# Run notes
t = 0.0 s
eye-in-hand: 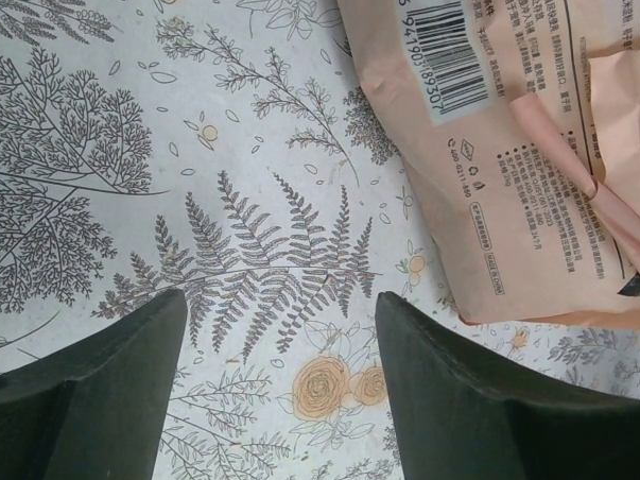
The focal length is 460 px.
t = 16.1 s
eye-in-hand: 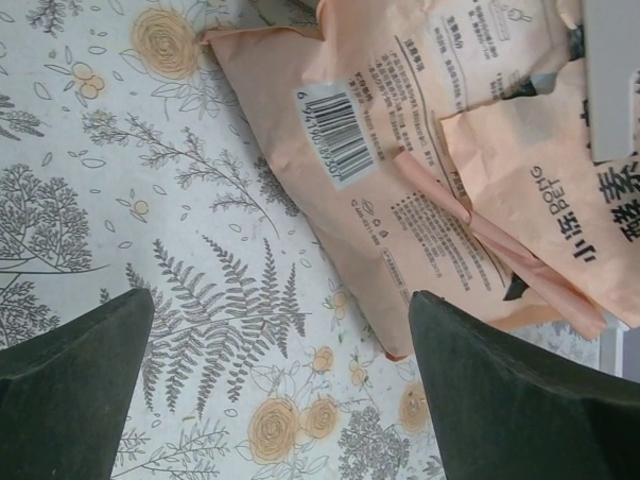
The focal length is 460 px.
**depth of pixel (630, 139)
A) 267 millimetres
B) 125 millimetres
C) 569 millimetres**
A

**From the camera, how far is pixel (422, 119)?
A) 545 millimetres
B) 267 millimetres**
B

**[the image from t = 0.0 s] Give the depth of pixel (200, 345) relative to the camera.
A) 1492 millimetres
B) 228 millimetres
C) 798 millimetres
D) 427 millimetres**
B

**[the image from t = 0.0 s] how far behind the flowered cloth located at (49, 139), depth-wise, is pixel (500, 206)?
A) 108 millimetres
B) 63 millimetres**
B

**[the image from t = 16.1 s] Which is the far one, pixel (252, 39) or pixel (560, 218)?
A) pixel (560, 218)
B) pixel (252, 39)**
A

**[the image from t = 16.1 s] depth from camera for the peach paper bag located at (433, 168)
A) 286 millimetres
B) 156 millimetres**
A

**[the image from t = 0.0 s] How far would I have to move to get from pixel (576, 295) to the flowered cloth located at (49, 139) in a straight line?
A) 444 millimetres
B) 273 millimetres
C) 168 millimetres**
B

